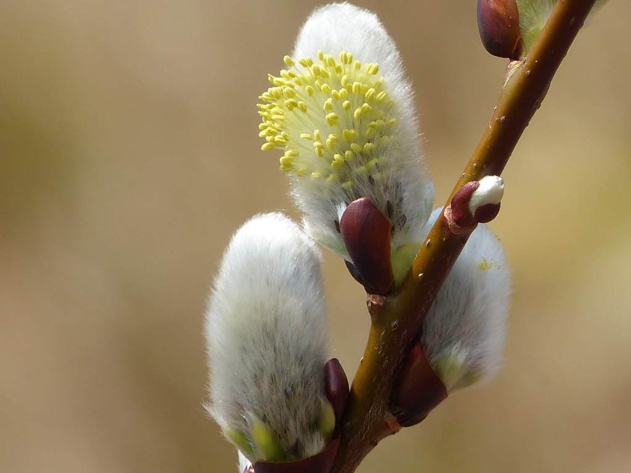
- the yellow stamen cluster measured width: 14 mm.
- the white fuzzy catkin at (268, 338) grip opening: 12 mm.
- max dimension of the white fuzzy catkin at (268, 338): 24 mm.
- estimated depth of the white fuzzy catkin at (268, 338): 73 mm.
